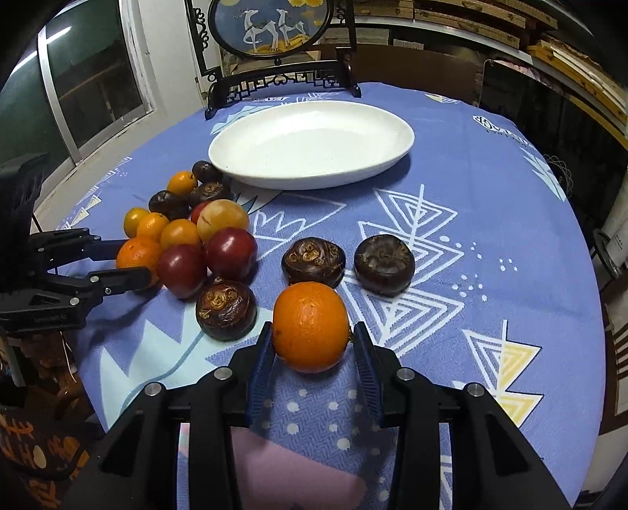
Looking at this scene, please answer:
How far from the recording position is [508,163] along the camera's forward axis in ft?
0.827

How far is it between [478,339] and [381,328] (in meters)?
0.068

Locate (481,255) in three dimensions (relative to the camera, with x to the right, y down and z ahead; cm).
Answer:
(13.8, -1.0, 16.7)

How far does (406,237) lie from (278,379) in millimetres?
141

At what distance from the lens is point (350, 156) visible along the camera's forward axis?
0.849ft

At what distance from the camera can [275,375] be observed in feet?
0.419

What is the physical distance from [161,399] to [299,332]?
61 millimetres

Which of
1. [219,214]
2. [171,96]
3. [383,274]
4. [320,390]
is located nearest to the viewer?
[320,390]

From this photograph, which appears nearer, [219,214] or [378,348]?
[378,348]

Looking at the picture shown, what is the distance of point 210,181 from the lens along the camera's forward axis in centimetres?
22.6

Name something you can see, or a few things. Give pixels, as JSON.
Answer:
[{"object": "window", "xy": [90, 79]}]

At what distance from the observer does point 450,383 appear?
11.3 cm

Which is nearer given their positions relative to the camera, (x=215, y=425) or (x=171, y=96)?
(x=215, y=425)

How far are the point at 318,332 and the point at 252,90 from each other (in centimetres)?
65.7

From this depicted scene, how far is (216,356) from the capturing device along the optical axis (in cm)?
13.6

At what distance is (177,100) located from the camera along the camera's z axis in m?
1.025

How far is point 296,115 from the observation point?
339 millimetres

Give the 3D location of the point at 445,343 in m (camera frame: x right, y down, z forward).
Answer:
(0.080, 0.047, 0.129)
